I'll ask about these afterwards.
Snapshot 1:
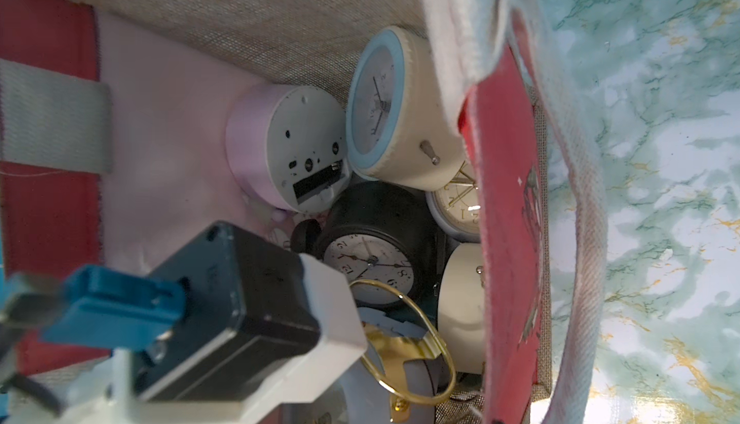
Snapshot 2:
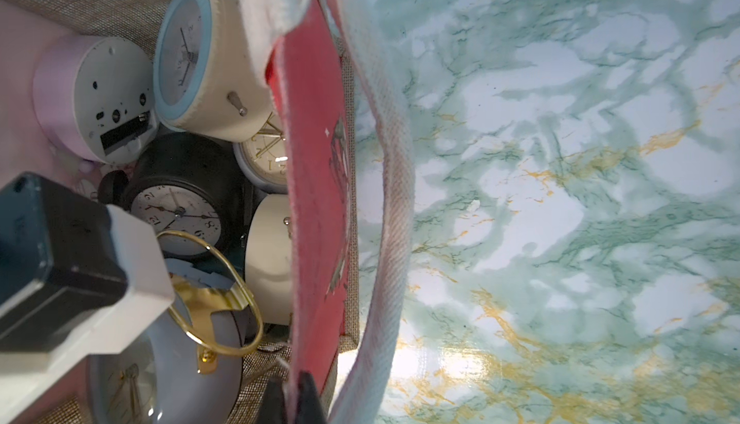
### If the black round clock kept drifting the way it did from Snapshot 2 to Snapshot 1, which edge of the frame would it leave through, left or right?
Right.

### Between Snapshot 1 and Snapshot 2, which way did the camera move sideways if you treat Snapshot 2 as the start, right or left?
Left.

